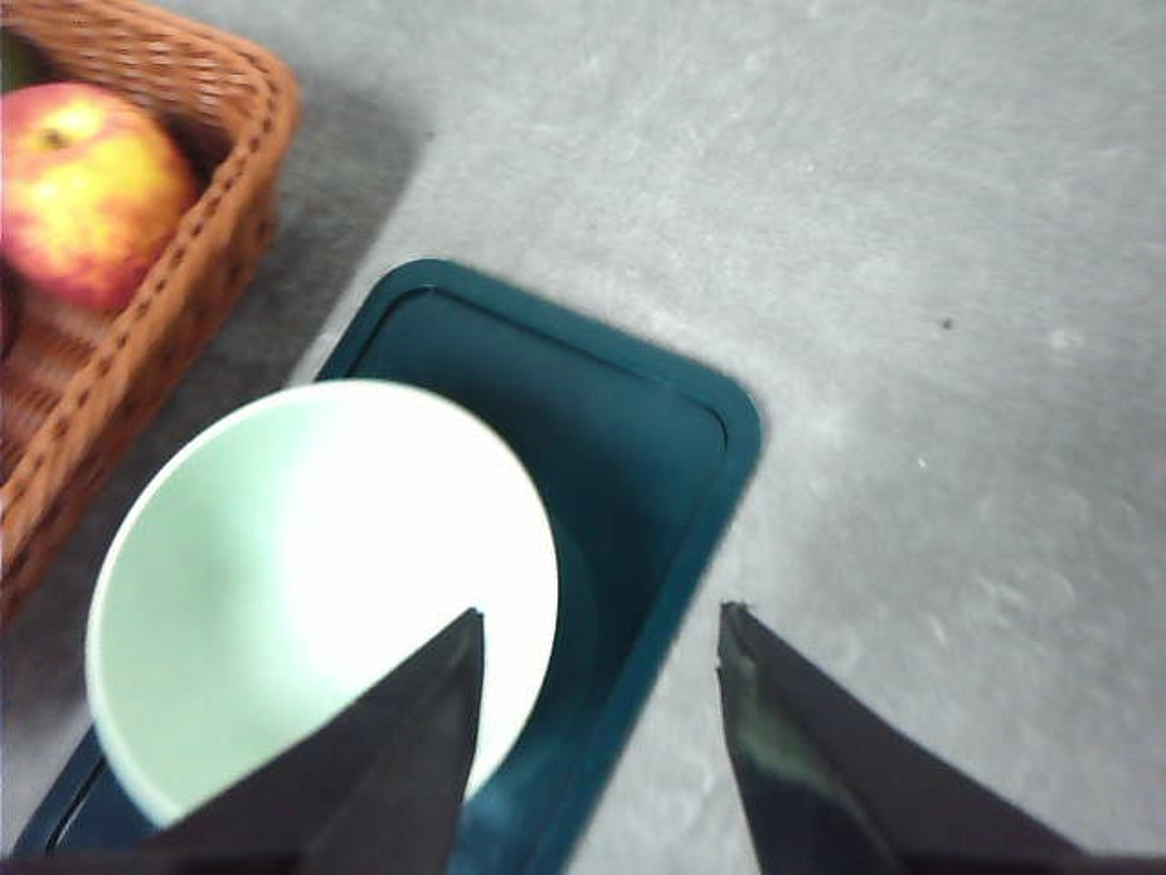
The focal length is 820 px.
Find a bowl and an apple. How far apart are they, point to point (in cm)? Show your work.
Bowl: at (341, 514), depth ≈ 28.5 cm
Apple: at (99, 183), depth ≈ 27.1 cm
Difference across the image ≈ 13.3 cm
Depth difference = 28.5 − 27.1 = 1.4 cm
Total distance = √(difference across the image² + depth difference²) = √(13.3² + 1.4²) = 13.4 cm
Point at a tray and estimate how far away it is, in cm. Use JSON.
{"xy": [638, 442], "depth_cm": 29.6}
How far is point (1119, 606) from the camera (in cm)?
26.7
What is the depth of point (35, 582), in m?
0.300
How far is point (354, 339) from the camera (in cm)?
31.8
